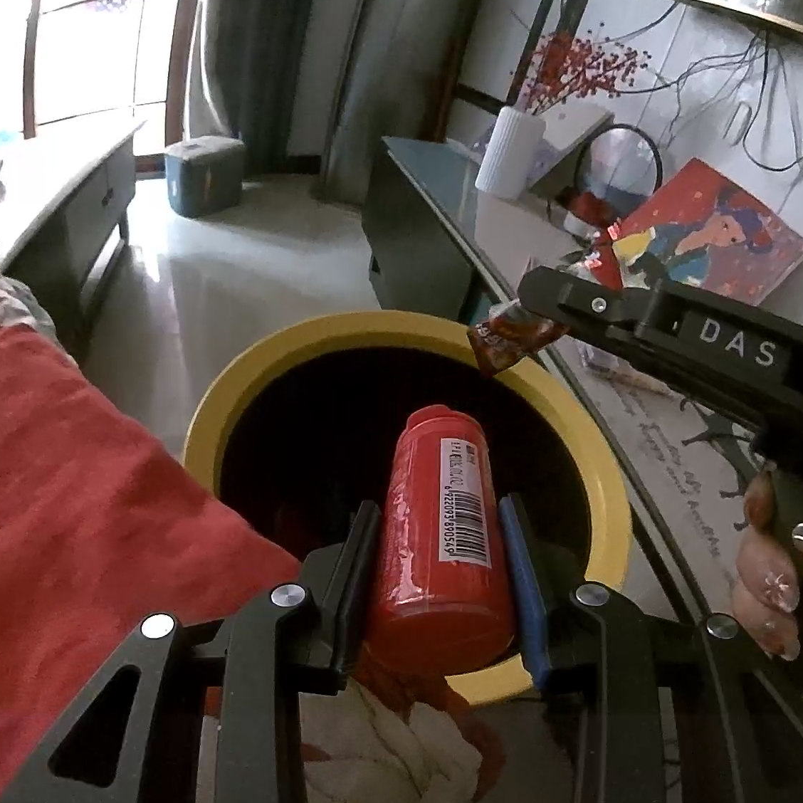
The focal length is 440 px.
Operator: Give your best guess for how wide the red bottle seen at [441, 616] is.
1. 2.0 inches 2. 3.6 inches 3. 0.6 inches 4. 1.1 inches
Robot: 4
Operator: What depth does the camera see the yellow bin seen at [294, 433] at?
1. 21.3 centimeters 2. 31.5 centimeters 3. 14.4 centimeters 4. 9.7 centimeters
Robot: 2
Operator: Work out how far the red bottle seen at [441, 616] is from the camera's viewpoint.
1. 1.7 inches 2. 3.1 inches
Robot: 2
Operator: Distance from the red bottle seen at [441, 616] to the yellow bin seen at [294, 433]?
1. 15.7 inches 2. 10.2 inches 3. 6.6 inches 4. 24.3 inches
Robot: 2
